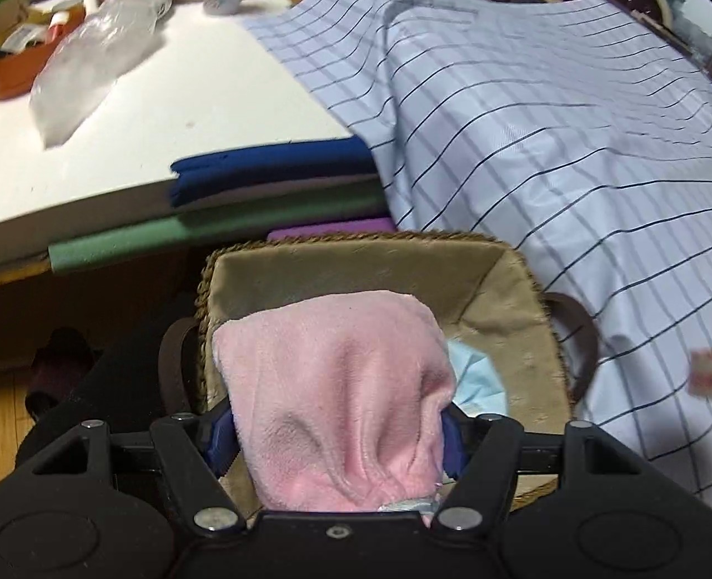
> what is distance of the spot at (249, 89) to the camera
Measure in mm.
408 mm.
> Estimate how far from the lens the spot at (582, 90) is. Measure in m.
0.401 m.
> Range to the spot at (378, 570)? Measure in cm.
4.9 cm.
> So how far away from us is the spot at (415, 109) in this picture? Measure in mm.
377 mm.
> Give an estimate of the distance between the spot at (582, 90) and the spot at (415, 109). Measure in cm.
22.4 cm.
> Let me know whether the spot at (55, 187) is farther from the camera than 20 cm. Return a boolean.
True
